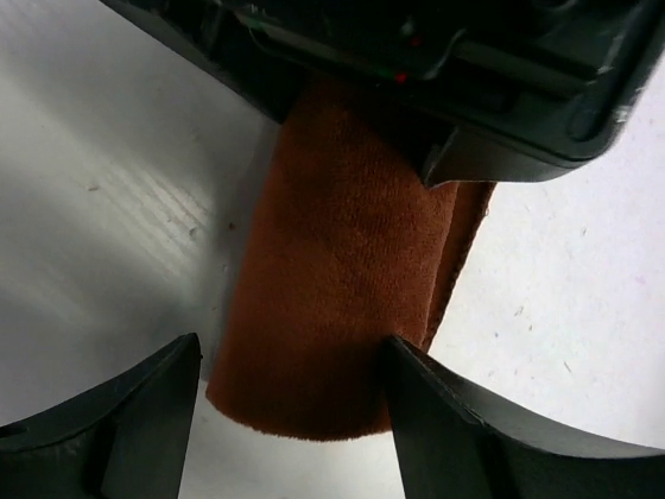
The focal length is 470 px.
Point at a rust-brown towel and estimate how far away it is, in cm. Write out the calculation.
Pixel: (358, 251)
Edge pixels: (276, 434), (393, 146)
Apparent size = sqrt((393 - 276)^2 + (434 - 146)^2) = 311 px
True size ≈ 9.1 cm
Distance = focal length * true size / apparent size = 470 * 9.1 / 311 = 13.8 cm
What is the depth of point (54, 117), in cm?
14.7
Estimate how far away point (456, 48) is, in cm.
6.2
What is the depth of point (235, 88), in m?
0.13
